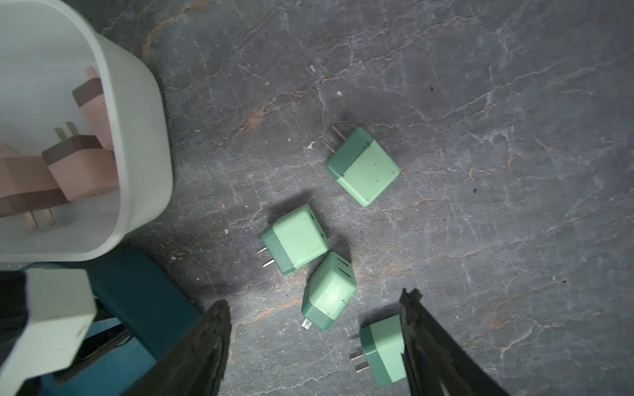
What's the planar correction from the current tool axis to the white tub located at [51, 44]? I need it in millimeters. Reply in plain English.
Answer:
You'd move 231 millimeters to the left and 110 millimeters up.
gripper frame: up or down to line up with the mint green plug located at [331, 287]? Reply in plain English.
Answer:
Go down.
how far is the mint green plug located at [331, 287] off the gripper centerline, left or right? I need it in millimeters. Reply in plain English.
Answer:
Approximately 14 millimeters to the right.
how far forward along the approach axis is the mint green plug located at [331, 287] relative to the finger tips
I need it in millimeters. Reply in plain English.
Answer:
Close to 63 millimeters.
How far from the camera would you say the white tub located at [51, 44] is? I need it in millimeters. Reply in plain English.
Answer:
Its depth is about 194 millimeters.
